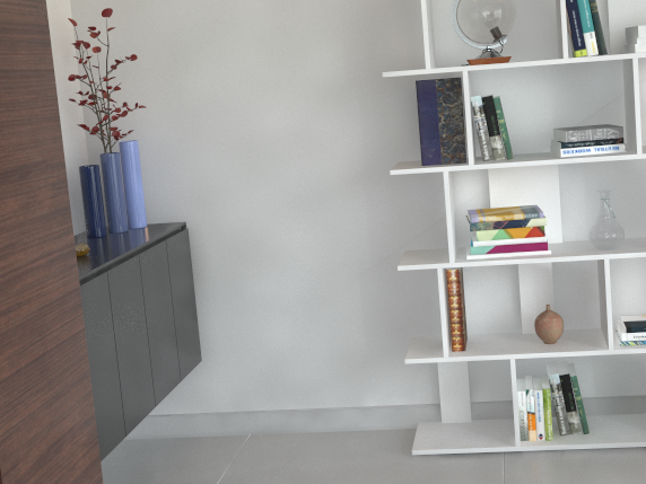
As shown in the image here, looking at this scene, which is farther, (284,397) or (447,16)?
(284,397)

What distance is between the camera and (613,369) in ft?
12.9

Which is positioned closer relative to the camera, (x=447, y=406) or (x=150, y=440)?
(x=447, y=406)

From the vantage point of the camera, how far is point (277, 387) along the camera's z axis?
4199 mm

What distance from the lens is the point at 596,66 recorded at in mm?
3737

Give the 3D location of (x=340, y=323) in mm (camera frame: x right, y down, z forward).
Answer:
(74, 331, 4103)

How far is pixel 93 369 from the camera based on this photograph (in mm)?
3162

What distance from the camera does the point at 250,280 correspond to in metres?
4.14

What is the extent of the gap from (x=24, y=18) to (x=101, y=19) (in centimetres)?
135

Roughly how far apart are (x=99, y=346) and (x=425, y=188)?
1.42 meters

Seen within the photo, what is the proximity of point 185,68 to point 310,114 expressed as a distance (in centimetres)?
53

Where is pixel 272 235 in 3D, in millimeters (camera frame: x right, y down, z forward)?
(-201, -29, 4085)

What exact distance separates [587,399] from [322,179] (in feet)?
4.55

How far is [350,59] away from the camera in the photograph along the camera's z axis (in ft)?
12.8

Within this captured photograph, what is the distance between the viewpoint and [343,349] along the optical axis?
4121 millimetres

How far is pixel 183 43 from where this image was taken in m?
4.01

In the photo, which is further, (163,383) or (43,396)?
(163,383)

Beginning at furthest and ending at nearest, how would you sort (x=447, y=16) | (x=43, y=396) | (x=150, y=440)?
(x=150, y=440) → (x=447, y=16) → (x=43, y=396)

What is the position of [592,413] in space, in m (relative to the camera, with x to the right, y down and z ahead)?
(1.08, 0.69, 3.98)

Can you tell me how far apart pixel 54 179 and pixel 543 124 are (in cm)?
189

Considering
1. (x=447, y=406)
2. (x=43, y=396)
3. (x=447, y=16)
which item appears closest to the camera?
(x=43, y=396)

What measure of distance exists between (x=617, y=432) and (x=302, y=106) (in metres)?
1.76

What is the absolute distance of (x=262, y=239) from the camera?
13.4 feet
